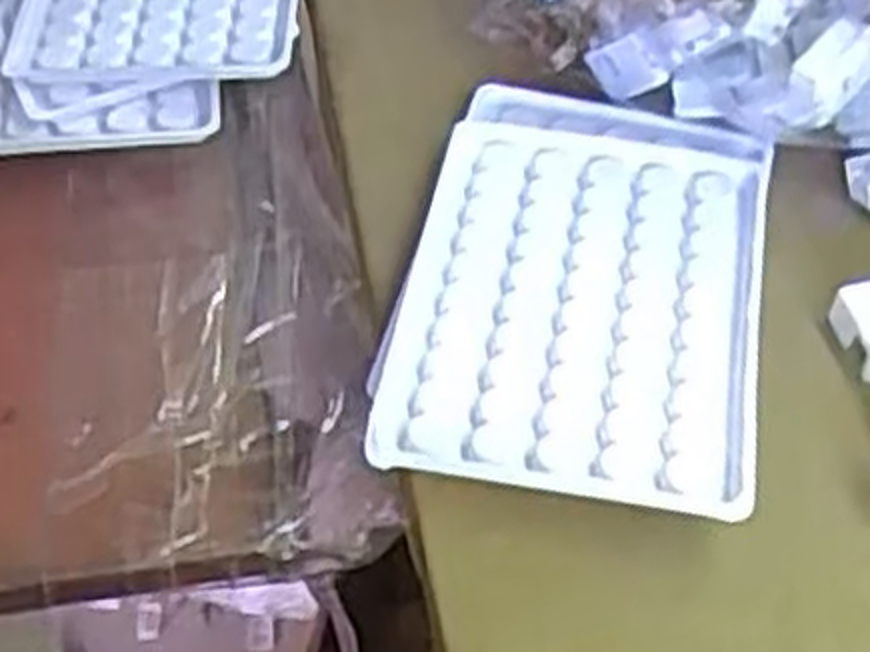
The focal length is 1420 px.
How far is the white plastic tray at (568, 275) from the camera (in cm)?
38.8
